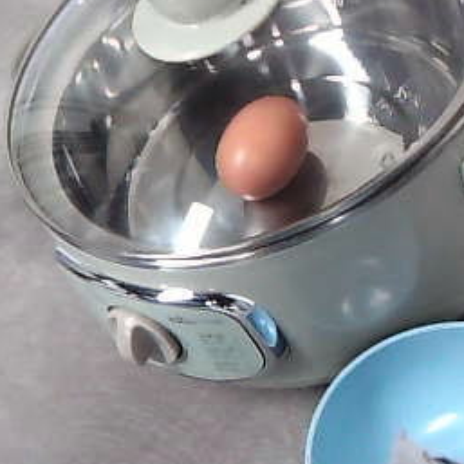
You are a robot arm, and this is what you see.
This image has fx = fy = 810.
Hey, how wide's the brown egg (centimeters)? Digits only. 4
